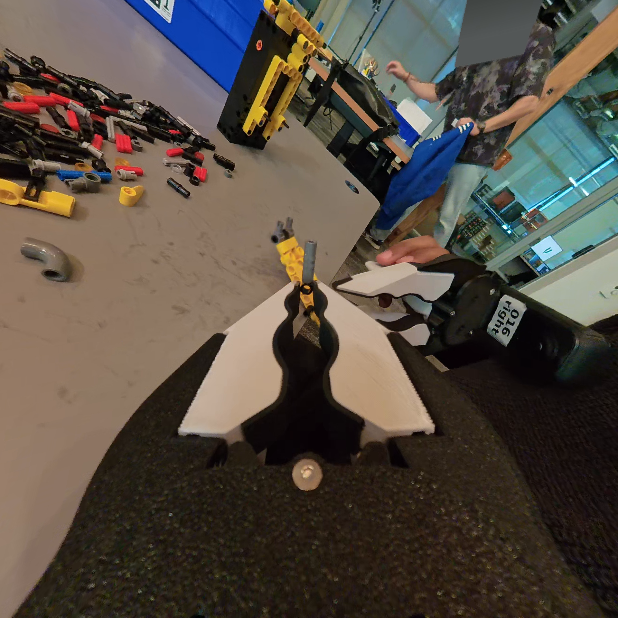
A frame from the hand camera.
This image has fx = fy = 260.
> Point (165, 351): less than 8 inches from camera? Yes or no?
yes
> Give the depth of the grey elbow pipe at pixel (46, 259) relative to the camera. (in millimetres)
108
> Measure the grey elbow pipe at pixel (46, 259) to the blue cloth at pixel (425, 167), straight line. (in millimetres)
1856
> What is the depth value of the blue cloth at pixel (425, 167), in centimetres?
155.9
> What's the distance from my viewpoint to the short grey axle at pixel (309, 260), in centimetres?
14.4
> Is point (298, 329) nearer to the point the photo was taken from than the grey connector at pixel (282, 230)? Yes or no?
yes
